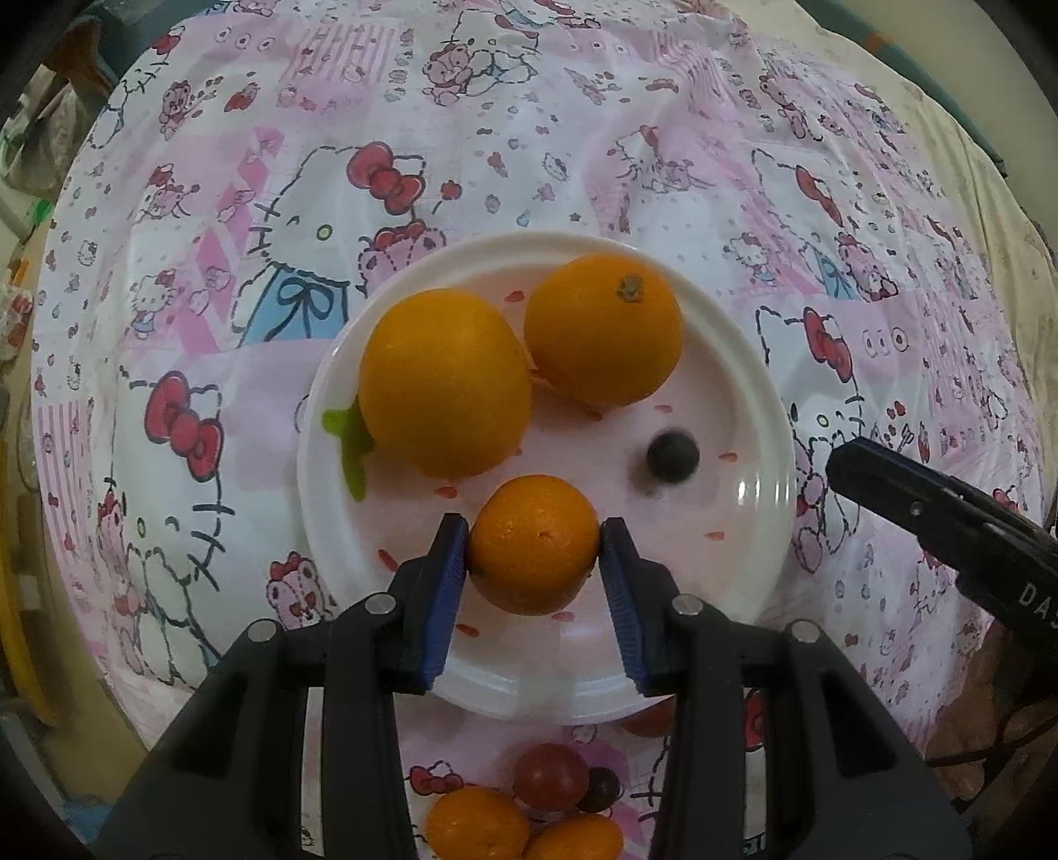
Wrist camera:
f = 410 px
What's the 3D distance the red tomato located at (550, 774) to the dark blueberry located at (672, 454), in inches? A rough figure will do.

6 inches

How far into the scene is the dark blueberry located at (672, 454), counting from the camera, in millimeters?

169 millimeters

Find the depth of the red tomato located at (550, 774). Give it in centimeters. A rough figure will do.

11 centimeters

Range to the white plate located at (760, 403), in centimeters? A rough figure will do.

16 centimeters

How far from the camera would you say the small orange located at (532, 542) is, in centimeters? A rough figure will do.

10 centimeters

